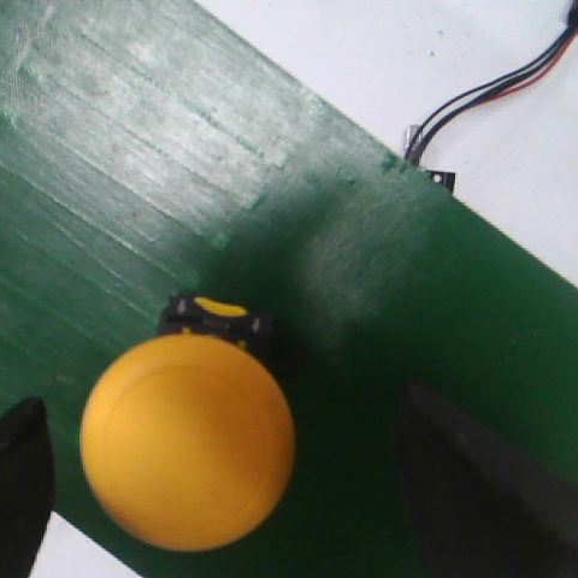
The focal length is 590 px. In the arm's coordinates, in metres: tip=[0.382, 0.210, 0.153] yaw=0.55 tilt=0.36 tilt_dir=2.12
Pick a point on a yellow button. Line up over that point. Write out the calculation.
Yellow button: at (189, 436)
Where the gripper would land: (232, 437)
Offset right in the picture ≈ -0.007 m
Offset up in the picture ≈ 0.003 m
Picture right, in the arm's axes = (cos(yaw), sin(yaw)) = (cos(0.55), sin(0.55)) = (0.853, 0.523)
Picture up, in the arm's axes = (-sin(yaw), cos(yaw)) = (-0.523, 0.853)
Move = offset right * picture right + offset up * picture up = -0.007 * (0.853, 0.523) + 0.003 * (-0.523, 0.853) = (-0.008, -0.001) m
Goal = tip + move = (0.382, 0.210) + (-0.008, -0.001) = (0.374, 0.209) m
Length of the move = sqrt((-0.008)^2 + (-0.001)^2) = 0.008 m
Lined up before moving (within 0.02 m)? 0.008 < 0.02, so yes
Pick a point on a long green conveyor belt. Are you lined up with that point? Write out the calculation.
Long green conveyor belt: at (55, 165)
Where the gripper would land: (232, 437)
Offset right in the picture ≈ -0.051 m
Offset up in the picture ≈ 0.066 m
Picture right, in the arm's axes = (cos(yaw), sin(yaw)) = (cos(0.55), sin(0.55)) = (0.853, 0.523)
Picture up, in the arm's axes = (-sin(yaw), cos(yaw)) = (-0.523, 0.853)
Move = offset right * picture right + offset up * picture up = -0.051 * (0.853, 0.523) + 0.066 * (-0.523, 0.853) = (-0.078, 0.030) m
Goal = tip + move = (0.382, 0.210) + (-0.078, 0.030) = (0.304, 0.240) m
Length of the move = sqrt((-0.078)^2 + 0.030^2) = 0.084 m
Lined up (within 0.02 m)? 0.084 >= 0.02, so no
